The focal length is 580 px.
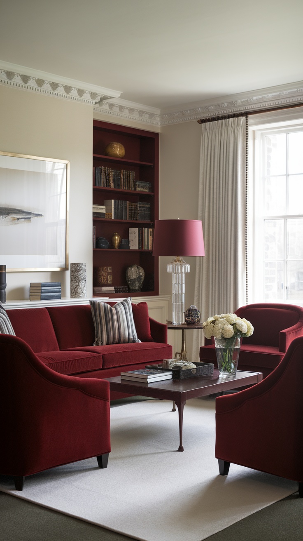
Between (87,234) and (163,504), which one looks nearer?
(163,504)

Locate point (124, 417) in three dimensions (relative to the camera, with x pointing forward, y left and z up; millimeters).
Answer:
(4754, 222, -1209)

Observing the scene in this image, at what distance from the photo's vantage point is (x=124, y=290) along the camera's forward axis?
679cm

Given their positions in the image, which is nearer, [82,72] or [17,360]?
[17,360]

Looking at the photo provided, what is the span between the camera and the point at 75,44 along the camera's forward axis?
4820 mm

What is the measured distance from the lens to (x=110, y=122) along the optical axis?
6676 mm

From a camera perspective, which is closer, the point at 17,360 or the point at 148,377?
the point at 17,360

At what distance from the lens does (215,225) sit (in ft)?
21.3

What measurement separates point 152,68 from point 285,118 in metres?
1.54

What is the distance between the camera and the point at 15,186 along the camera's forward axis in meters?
5.54

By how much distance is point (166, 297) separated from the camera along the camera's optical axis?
712 centimetres

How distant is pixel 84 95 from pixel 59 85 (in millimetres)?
344

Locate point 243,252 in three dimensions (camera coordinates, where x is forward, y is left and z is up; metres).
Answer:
(6.28, -1.01, 0.19)

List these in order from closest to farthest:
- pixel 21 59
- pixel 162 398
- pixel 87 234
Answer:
1. pixel 162 398
2. pixel 21 59
3. pixel 87 234

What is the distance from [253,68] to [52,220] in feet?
8.03

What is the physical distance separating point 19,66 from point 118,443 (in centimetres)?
355

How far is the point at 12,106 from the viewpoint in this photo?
5.47 metres

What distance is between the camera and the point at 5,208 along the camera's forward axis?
546 cm

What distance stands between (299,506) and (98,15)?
352 cm

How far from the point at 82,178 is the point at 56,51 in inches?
58.3

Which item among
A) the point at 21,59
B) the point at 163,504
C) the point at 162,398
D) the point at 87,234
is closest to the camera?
the point at 163,504

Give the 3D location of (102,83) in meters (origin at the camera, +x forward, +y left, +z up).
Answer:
(5.91, 0.50, 1.92)

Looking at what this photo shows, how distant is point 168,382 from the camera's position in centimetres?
400
